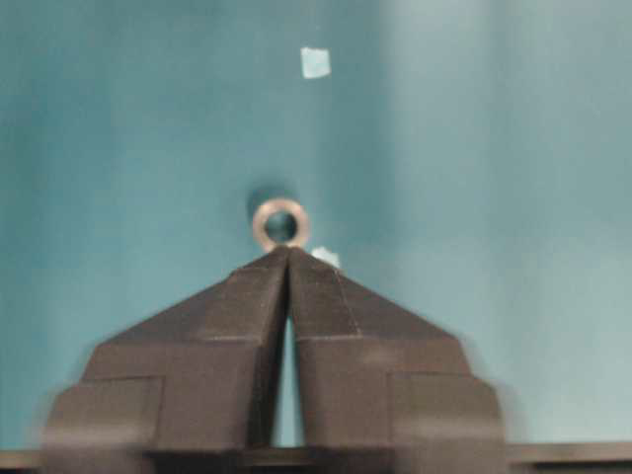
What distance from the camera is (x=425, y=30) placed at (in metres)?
0.283

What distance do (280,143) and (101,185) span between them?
8.4 centimetres

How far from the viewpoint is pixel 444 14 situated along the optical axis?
0.929ft

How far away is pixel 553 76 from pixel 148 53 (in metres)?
0.184

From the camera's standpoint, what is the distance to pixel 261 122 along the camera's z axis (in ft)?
0.932

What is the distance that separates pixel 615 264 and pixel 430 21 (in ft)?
0.456

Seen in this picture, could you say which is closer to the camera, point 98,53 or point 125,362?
point 125,362

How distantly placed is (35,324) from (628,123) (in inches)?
11.26

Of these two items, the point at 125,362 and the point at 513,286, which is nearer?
the point at 125,362

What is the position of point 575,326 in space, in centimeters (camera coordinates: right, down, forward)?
(12.4, 4.3, 28.6)

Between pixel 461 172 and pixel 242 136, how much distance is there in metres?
0.101

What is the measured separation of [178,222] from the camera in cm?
28.6

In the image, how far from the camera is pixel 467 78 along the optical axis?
0.931ft

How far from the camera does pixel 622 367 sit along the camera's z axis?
28.5cm

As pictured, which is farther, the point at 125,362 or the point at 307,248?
the point at 307,248

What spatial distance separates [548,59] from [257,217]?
0.491 ft

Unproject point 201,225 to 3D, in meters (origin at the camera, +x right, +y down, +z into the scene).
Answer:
(-0.046, -0.003, 0.285)

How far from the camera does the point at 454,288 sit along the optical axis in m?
0.286

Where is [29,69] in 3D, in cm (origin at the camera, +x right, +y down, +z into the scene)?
(-12.7, -7.5, 28.8)

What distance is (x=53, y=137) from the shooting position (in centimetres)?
28.8

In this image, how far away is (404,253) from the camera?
28.6 cm
